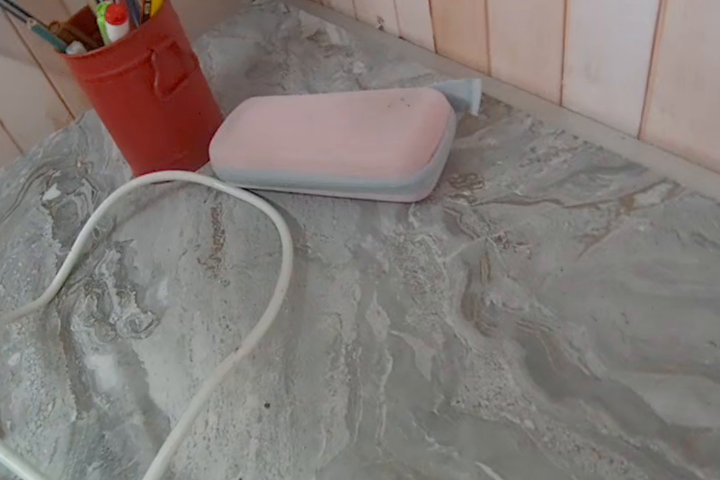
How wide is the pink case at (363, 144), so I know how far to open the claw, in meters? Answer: 0.069 meters wide.
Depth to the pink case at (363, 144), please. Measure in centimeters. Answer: The camera is 38.9 centimeters from the pink case at (363, 144).
